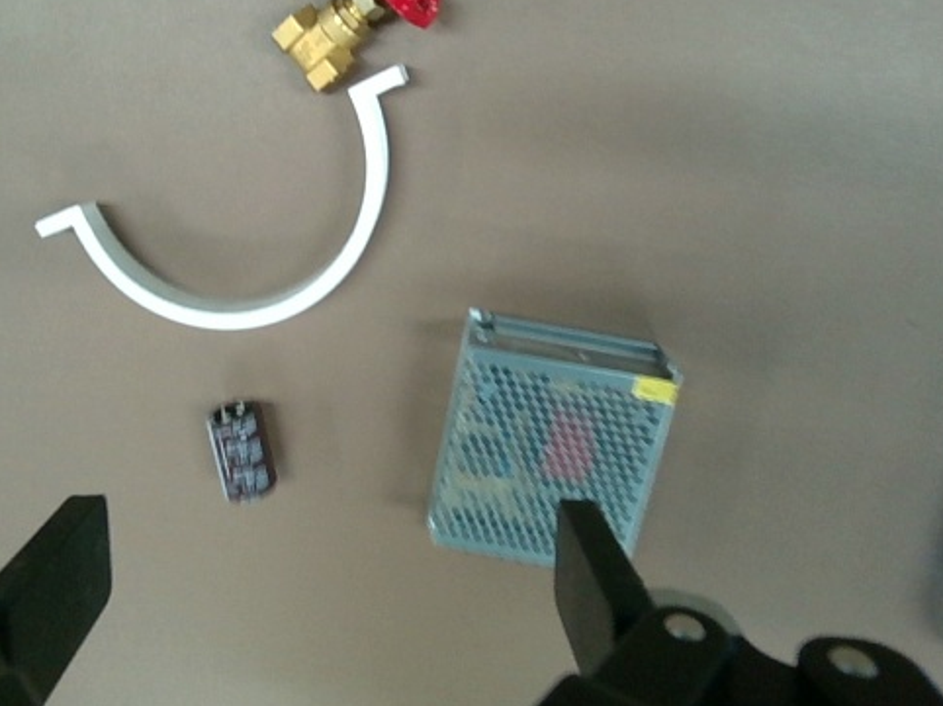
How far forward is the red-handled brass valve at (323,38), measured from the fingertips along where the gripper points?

about 7.5 inches

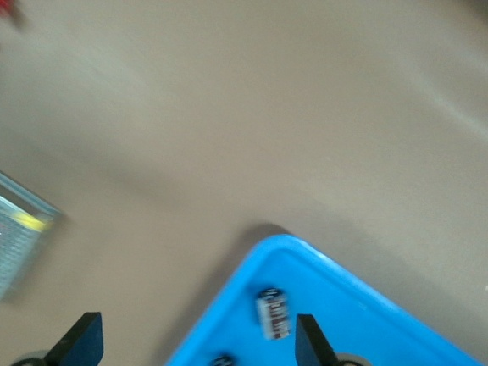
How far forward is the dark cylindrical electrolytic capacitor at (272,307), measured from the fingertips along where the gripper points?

about 6.8 inches

